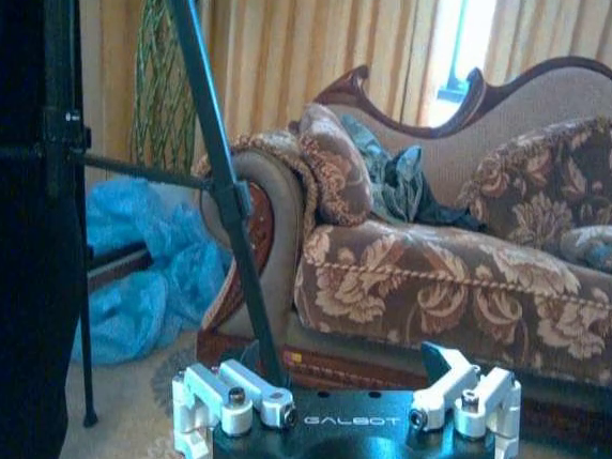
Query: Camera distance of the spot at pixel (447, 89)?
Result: 2.34 m.
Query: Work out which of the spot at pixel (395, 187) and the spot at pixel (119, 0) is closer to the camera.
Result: The spot at pixel (395, 187).
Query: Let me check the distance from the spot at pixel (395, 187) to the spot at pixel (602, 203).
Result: 0.93 m.
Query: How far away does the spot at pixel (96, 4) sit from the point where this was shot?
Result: 2.26 m.
